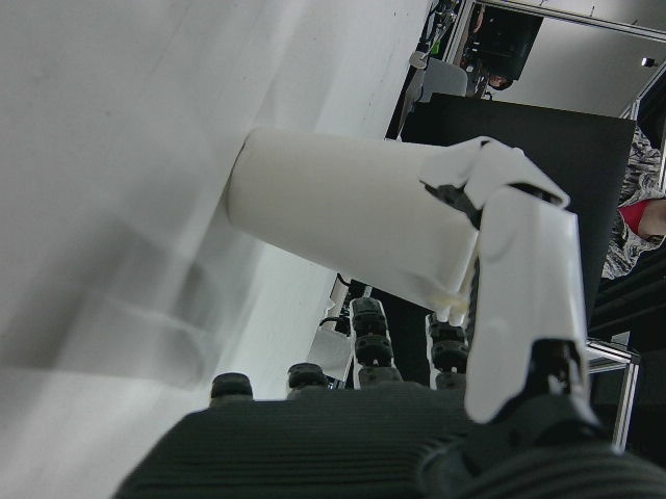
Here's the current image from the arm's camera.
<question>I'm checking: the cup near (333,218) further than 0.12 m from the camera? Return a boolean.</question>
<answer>True</answer>
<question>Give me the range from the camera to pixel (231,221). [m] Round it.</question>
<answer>0.23</answer>
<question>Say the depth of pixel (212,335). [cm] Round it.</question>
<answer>25</answer>
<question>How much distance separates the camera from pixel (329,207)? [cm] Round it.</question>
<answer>20</answer>
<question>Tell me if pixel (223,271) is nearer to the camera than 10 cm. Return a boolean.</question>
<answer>False</answer>
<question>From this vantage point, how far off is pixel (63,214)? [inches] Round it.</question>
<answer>5</answer>
